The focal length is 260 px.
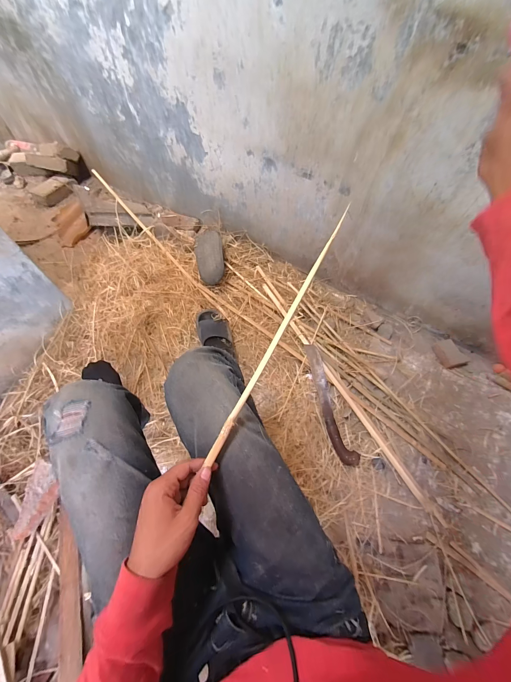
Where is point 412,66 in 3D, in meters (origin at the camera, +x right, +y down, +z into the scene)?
(0.348, -0.607, 0.577)

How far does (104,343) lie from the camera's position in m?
0.931

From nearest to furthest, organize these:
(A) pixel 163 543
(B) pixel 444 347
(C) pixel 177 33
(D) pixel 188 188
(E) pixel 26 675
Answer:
(A) pixel 163 543 → (E) pixel 26 675 → (C) pixel 177 33 → (B) pixel 444 347 → (D) pixel 188 188

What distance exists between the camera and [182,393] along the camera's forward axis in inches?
15.14

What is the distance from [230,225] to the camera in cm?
120.4

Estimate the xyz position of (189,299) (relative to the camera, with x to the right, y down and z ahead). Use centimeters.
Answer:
(-26.2, -16.5, 102.5)

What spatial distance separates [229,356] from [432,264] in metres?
0.796

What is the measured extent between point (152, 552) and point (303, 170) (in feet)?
3.320

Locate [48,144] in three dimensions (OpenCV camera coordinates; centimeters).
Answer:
(-109.4, -103.9, 137.8)

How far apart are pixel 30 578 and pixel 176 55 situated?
1.526 metres

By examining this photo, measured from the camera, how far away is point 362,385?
91.7cm

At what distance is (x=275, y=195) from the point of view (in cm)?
97.7

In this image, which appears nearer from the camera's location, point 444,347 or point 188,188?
point 444,347

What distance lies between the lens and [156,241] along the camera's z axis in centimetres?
111.6

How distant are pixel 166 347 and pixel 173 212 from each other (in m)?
0.750

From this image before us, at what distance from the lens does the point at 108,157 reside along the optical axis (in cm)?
129.1

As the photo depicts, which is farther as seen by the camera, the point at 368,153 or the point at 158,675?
the point at 368,153

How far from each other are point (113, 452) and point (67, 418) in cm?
7.5

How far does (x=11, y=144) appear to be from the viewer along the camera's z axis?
1440 mm

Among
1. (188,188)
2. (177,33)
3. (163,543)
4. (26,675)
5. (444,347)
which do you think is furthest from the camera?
(188,188)

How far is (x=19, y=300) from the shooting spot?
77.2cm

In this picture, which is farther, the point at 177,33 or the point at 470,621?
the point at 177,33

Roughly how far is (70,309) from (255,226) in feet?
2.590
